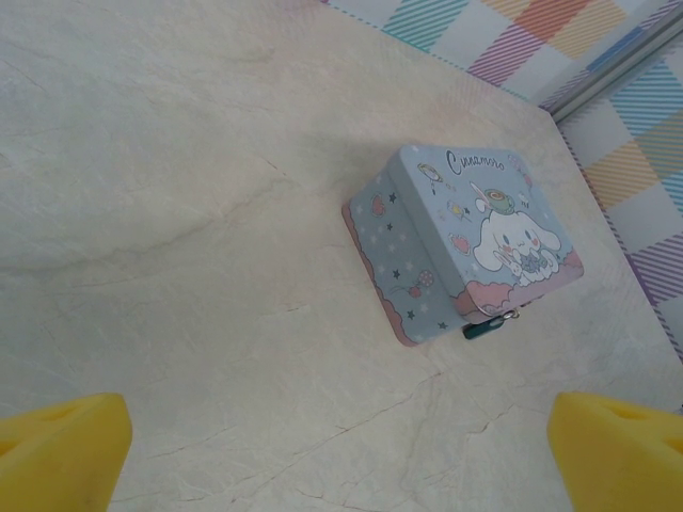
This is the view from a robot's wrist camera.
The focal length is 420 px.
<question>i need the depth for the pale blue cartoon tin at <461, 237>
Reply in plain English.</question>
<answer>275mm, roughly.</answer>
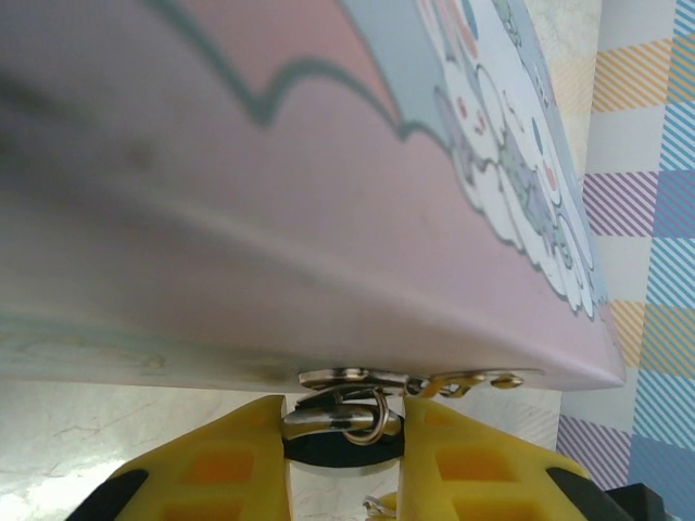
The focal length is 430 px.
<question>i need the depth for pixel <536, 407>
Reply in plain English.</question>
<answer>469mm, roughly.</answer>
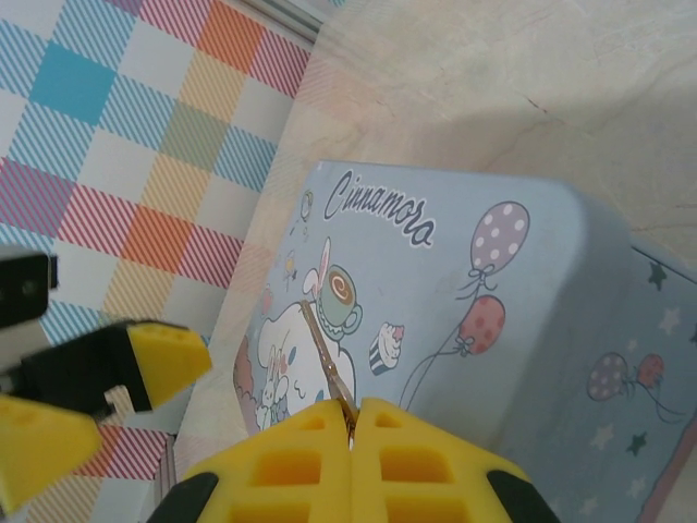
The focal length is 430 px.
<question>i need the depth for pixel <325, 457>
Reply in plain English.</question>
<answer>69mm, roughly.</answer>
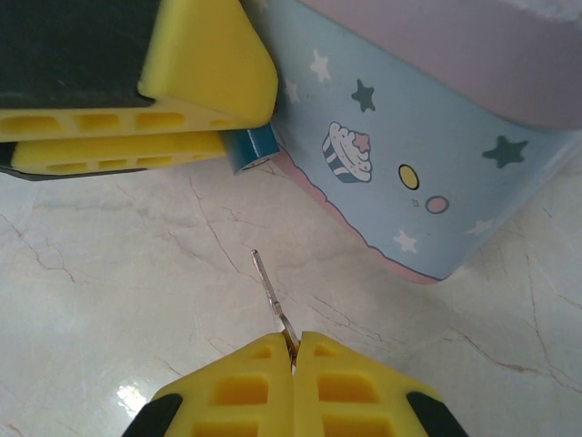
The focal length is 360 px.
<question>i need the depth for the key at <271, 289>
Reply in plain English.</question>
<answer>151mm, roughly.</answer>
